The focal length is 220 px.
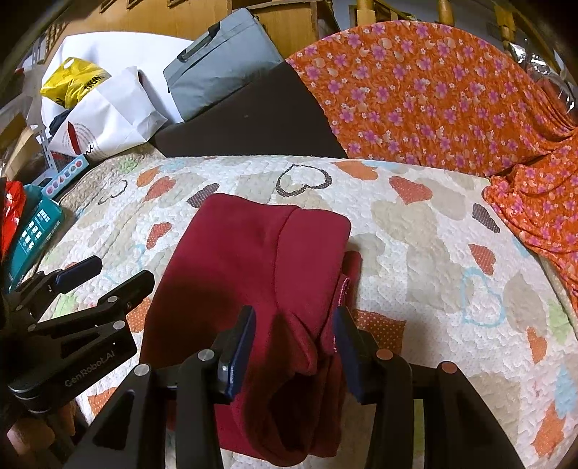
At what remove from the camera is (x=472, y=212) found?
0.314 m

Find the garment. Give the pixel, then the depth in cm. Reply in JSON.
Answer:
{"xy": [253, 260], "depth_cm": 20.1}

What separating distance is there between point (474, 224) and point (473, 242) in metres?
0.053

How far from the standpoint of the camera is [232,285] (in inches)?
7.28

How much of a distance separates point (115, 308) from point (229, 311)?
92mm

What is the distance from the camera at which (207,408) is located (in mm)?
50

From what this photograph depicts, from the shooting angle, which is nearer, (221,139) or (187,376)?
(187,376)

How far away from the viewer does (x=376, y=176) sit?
399mm

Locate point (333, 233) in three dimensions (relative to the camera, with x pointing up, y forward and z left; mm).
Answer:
(21, 208, -41)

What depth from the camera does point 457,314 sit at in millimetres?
211

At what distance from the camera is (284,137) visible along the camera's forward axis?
1.654ft

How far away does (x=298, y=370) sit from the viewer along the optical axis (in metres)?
0.129

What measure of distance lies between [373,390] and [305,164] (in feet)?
1.485

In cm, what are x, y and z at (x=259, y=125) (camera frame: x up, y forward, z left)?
(33.4, 49.5, 7.9)

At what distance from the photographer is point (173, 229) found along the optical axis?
350 mm

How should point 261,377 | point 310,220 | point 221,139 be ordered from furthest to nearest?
1. point 221,139
2. point 310,220
3. point 261,377

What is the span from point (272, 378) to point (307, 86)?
53.5 centimetres

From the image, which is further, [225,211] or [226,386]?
[225,211]
